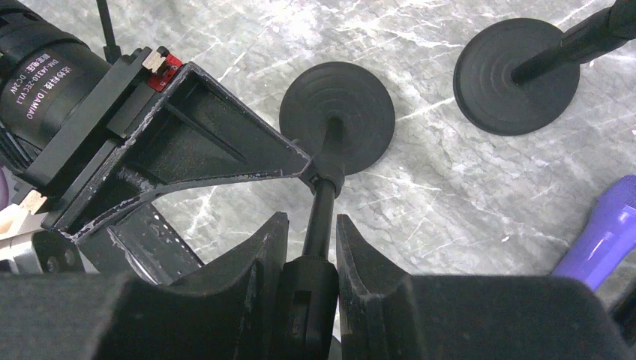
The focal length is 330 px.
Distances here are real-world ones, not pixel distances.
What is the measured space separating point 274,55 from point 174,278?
0.968ft

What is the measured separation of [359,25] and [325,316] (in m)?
0.311

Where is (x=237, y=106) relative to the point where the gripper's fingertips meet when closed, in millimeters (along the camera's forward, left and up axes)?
(22, 40, 56)

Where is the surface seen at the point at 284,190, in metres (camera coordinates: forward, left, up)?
(0.370, 0.045, -0.013)

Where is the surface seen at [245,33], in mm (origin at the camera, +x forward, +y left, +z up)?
(360, 87, 161)

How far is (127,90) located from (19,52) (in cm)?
4.8

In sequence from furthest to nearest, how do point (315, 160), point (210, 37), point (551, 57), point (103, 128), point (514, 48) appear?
point (210, 37) > point (514, 48) > point (551, 57) > point (315, 160) > point (103, 128)

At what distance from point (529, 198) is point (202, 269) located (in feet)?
1.122

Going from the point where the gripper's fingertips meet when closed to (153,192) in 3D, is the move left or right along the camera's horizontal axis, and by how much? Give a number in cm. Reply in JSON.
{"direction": "left", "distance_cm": 7.7}

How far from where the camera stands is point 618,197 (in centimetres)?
28.5

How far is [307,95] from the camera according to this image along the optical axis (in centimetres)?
32.0

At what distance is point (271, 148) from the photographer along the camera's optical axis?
181 millimetres

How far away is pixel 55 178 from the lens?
5.50 inches

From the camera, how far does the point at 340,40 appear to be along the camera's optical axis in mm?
343

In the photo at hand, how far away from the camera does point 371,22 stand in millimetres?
336

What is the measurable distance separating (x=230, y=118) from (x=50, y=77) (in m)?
0.081

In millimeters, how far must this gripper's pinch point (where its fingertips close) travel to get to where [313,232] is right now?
9

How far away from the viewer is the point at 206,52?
370 mm

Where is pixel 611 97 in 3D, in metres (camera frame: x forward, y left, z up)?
(0.306, -0.274, 0.077)

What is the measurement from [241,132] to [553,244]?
1.082 ft

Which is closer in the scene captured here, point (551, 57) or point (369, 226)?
point (551, 57)

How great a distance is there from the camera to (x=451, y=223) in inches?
13.50

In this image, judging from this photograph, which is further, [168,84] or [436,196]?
[436,196]

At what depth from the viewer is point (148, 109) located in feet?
0.512

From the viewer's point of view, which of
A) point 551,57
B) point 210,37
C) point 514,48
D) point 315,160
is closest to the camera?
point 315,160

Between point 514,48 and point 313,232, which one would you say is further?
point 514,48

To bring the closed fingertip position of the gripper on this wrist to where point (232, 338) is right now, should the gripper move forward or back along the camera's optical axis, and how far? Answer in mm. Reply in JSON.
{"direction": "back", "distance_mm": 89}
